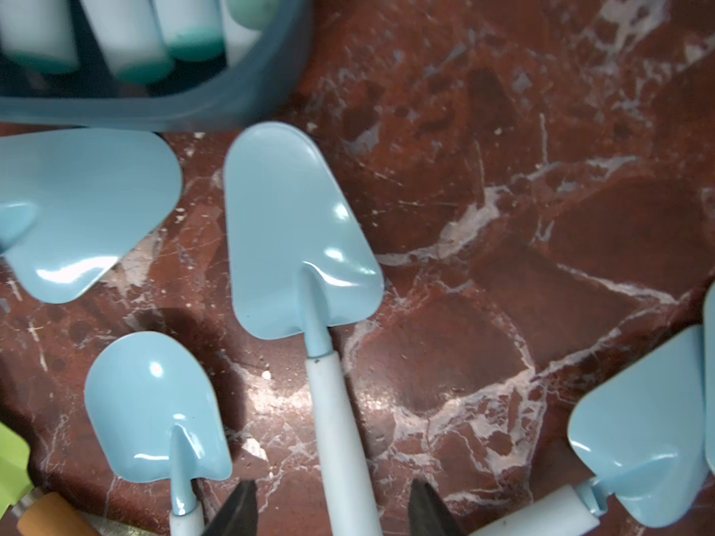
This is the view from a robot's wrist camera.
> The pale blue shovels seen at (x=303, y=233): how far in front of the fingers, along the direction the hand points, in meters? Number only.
0.093
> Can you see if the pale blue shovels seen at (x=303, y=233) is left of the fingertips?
Yes
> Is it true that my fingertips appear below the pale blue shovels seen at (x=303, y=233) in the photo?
Yes
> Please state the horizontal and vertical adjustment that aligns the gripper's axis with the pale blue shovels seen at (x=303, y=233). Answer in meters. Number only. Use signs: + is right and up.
-0.015, 0.043
